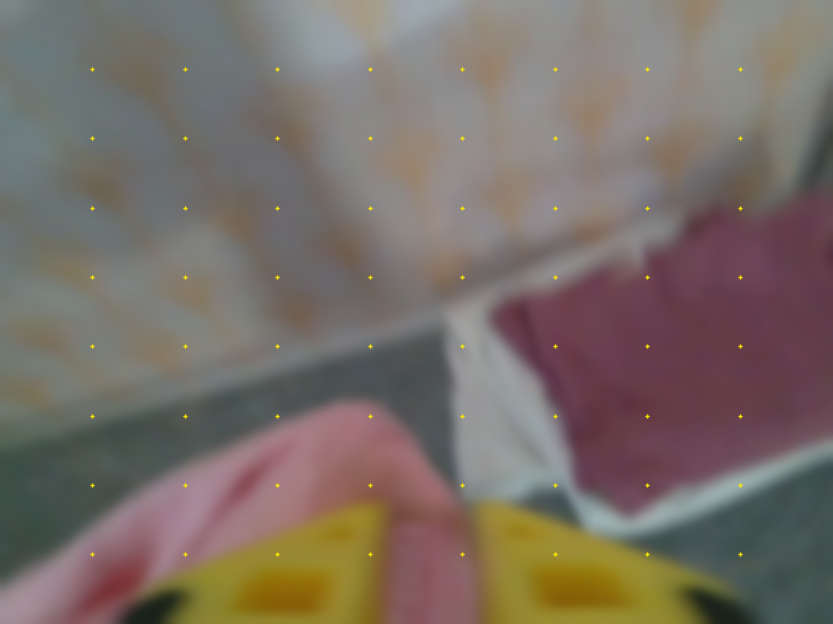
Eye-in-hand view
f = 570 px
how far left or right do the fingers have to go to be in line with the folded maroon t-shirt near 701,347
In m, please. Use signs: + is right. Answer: 0.193
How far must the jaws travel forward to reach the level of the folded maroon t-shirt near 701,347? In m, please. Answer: 0.284
